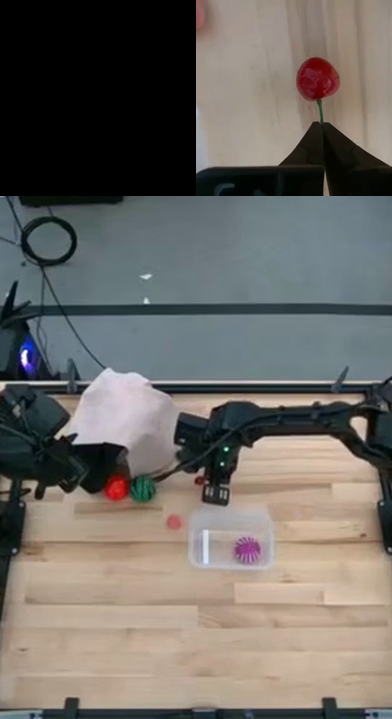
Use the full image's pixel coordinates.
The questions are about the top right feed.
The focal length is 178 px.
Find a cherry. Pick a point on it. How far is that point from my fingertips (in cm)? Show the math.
Where the fingertips would meet: pixel (326, 129), depth ≈ 10.9 cm
Cherry: pixel (318, 79), depth ≈ 11.6 cm
Ahead = object depth − fingertip depth = 11.6 − 10.9 = 0.7 cm
Right of the fingertips ≈ -0.4 cm
Down from the fingertips ≈ -3.1 cm
Straight-line distance = √(ahead² + right² + down²) = √(0.7² + (-0.4)² + (-3.1)²) = 3.2 cm
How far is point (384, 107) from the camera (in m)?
0.14
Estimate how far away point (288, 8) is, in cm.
12.7
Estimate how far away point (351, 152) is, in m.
0.07
